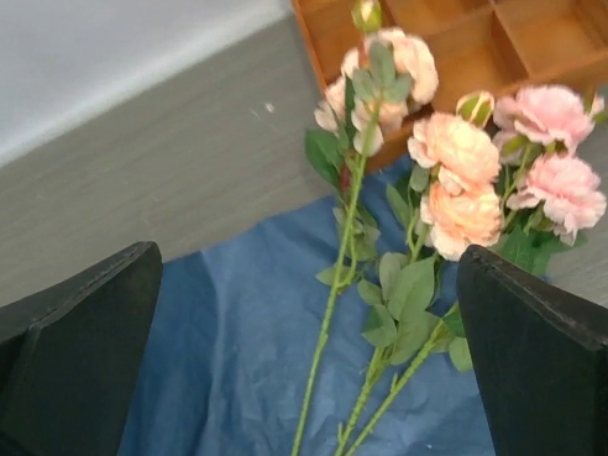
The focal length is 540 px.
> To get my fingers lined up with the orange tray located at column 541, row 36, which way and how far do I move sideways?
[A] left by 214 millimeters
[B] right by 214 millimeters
B
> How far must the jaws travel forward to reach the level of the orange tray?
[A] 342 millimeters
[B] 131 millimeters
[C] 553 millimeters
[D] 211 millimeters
A
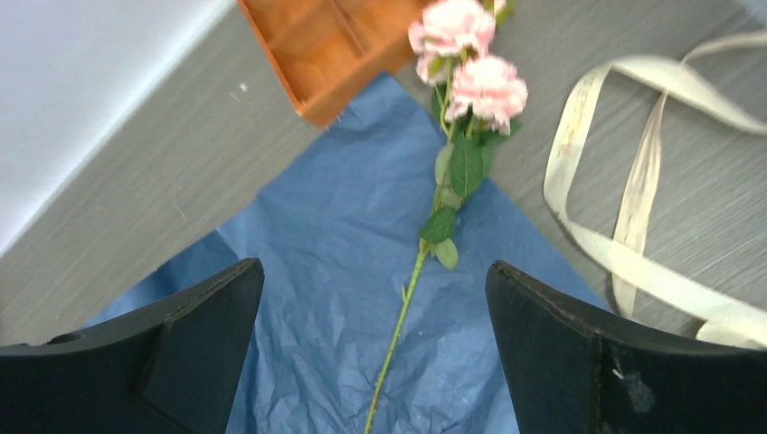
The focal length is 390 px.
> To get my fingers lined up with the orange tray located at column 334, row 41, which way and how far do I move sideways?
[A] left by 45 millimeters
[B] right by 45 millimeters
A
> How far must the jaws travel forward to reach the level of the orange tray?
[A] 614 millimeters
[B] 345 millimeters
B
